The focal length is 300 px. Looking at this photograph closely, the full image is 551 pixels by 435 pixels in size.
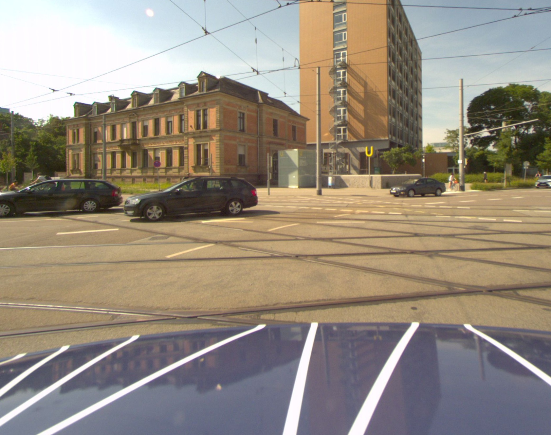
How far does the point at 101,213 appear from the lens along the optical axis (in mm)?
14365

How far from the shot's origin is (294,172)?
105ft

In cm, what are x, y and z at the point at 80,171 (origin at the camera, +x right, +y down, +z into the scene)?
(-3126, -785, 5259)

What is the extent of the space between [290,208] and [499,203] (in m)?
11.4

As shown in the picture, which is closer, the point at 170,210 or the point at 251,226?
the point at 251,226

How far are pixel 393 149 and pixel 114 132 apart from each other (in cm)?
4492

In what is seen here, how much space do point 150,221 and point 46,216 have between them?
6.30m

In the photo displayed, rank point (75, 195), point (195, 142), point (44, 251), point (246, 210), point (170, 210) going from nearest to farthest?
point (44, 251) < point (170, 210) < point (246, 210) < point (75, 195) < point (195, 142)

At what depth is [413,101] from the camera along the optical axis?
69.6 metres

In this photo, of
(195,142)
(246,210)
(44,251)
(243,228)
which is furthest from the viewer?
(195,142)

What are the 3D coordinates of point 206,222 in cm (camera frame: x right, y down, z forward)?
(-235, 11, 1101)

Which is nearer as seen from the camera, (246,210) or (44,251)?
(44,251)

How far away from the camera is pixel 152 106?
135ft

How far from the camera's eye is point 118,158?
4768 cm

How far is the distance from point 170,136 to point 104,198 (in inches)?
1139

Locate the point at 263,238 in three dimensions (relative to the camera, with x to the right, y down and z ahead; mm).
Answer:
(-271, 515, 8081)

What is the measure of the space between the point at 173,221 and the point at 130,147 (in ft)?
131

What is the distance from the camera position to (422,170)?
166 ft

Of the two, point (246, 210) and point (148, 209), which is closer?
point (148, 209)

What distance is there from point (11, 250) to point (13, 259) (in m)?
0.91

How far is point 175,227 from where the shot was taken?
10.1 meters

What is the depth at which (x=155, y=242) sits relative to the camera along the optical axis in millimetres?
8115

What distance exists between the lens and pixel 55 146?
61.0 metres
